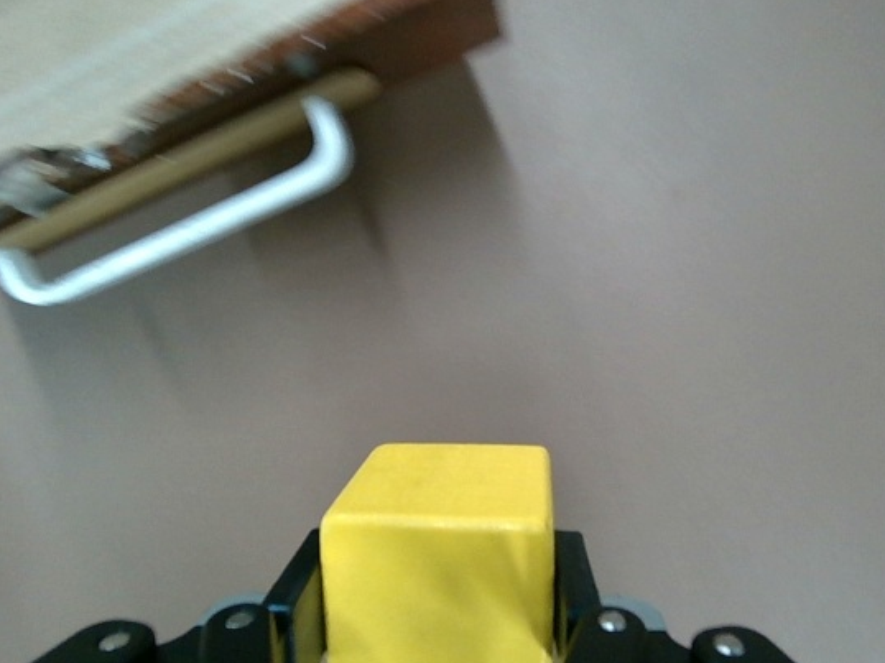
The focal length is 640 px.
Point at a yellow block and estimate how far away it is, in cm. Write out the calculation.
Position in the image: (438, 533)
Opposite edges: (323, 585), (551, 585)
Span in pixels = 551 - 323 = 228 px
True span ≈ 4.7 cm
Depth = focal length * true span / span in pixels = 640 * 4.7 / 228 = 13.2 cm
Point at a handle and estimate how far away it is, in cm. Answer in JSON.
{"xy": [328, 163], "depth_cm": 25.9}
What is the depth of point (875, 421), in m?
0.37
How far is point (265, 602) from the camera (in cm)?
12.2
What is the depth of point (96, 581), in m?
0.44
